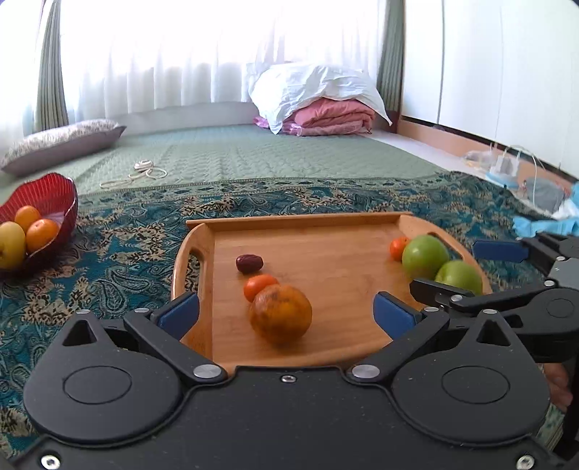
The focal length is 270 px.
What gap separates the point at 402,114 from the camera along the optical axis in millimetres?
1592

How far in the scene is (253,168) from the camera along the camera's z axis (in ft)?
2.43

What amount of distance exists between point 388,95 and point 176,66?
138.6cm

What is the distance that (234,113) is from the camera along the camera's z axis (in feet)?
5.05

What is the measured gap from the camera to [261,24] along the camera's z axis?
128.8 cm

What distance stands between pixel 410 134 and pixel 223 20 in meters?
1.38

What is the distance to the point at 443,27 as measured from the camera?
1005 millimetres

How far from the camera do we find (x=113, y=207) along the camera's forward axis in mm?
470

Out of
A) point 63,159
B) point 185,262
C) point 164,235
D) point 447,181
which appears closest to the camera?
point 185,262

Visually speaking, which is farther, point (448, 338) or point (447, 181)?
point (447, 181)

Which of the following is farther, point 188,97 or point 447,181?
point 188,97

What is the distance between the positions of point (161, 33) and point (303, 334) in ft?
5.61

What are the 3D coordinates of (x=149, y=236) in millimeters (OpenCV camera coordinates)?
(-215, 12, 381)

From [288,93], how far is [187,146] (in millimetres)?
586

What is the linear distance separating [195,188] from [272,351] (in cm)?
43.5

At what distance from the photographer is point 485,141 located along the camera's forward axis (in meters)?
1.02

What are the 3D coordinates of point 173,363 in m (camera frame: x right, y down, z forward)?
(-0.031, 0.036, 0.062)

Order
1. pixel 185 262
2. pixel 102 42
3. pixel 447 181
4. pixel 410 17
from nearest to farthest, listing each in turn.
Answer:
pixel 185 262 → pixel 447 181 → pixel 102 42 → pixel 410 17

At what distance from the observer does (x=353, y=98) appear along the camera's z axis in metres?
1.33

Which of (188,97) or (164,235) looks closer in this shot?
(164,235)

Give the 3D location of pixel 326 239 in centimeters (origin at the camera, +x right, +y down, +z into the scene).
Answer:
(5.7, 1.6, 39.1)

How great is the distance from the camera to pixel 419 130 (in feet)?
4.81

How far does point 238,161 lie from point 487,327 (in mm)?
795
